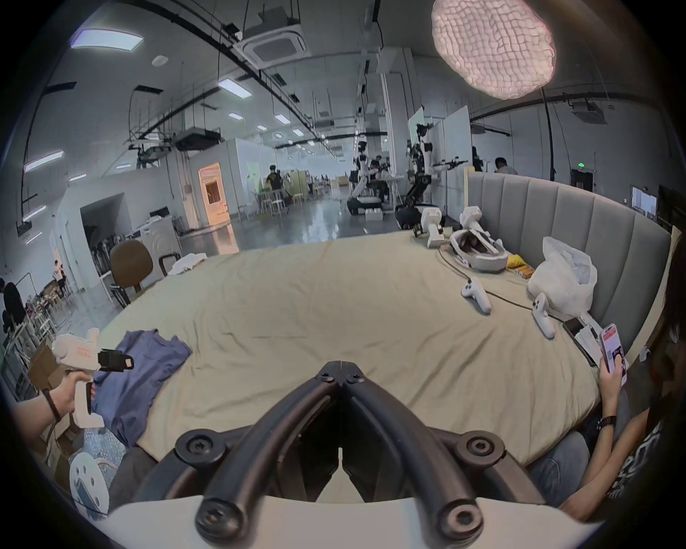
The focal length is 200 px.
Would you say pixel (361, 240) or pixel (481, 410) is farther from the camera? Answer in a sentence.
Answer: Pixel (361, 240) is further away.
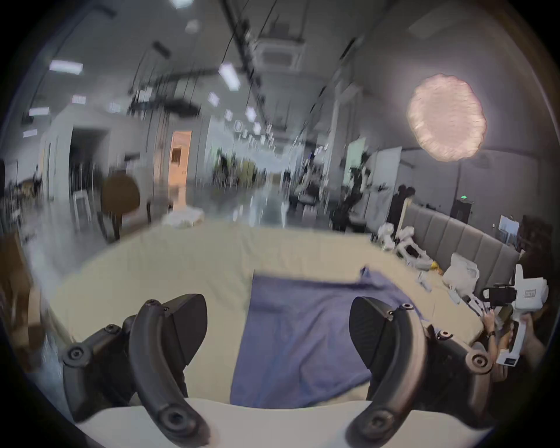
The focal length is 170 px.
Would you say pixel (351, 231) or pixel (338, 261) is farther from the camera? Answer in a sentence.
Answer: Pixel (351, 231) is further away.
